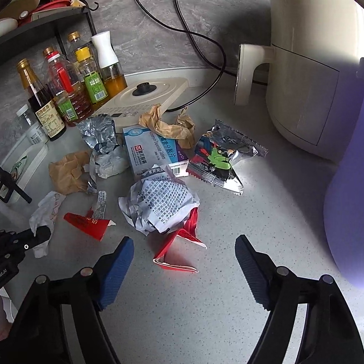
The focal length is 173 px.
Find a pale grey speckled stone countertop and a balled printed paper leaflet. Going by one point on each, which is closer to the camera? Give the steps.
Pale grey speckled stone countertop: pixel (239, 213), depth ≈ 16.8 cm
Balled printed paper leaflet: pixel (161, 202), depth ≈ 12.0 cm
Compare the depths: 12.0 < 16.8
Closer to the camera: balled printed paper leaflet
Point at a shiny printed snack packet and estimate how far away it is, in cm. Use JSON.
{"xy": [223, 160], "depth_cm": 15.9}
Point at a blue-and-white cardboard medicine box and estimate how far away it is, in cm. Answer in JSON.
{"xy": [150, 154], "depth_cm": 19.3}
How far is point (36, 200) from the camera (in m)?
0.227
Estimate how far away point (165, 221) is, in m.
0.124
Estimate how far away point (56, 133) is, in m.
0.334
